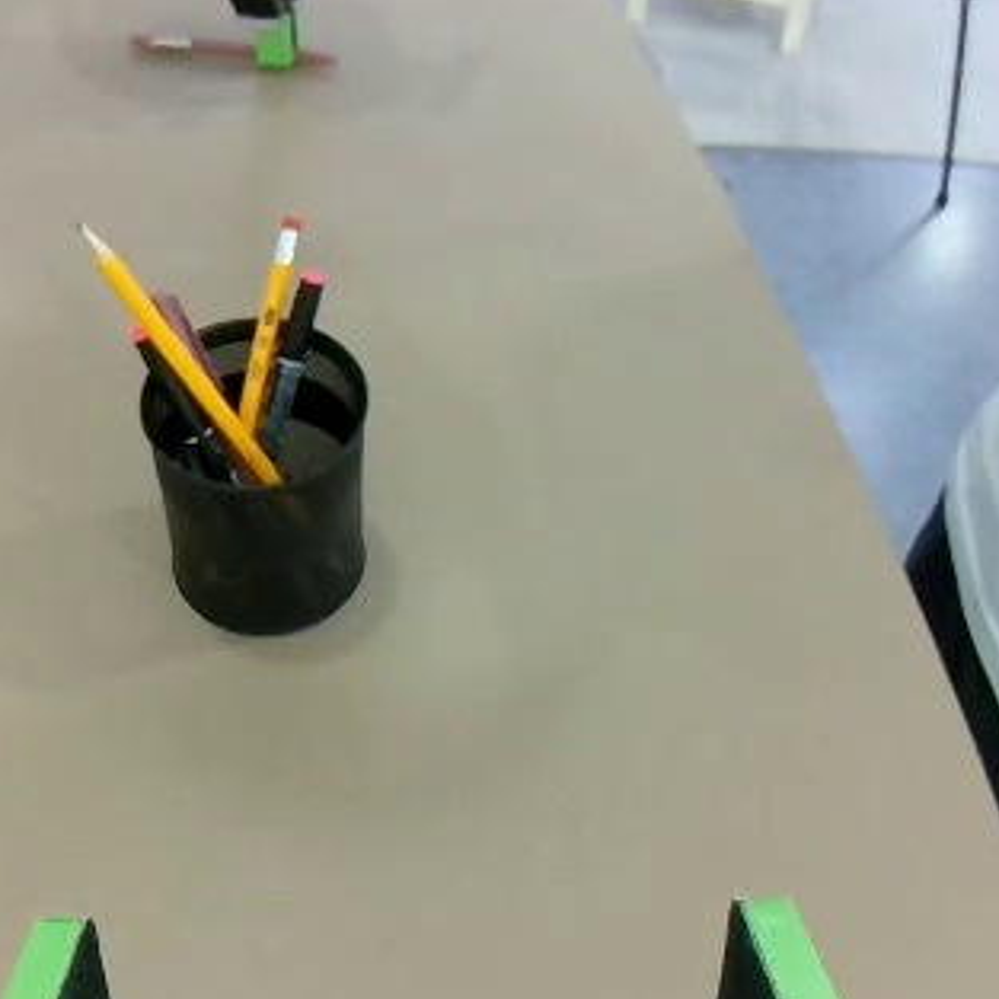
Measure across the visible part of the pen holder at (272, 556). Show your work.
Real span ≈ 7.5 cm
Edge pixels: (166, 511), (363, 470)
Span in the image = √((363 - 166)² + (511 - 470)²) = 201 px
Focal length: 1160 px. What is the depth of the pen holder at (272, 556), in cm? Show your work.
Depth = focal length × real span / span in the image = 1160 × 7.5 / 201 = 43.3 cm
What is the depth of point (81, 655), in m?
0.462
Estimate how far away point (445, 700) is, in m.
0.459
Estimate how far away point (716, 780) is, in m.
0.443
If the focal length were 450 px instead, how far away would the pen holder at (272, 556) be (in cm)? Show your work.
Depth = focal length × real span / span in the image = 450 × 7.5 / 201 = 16.8 cm
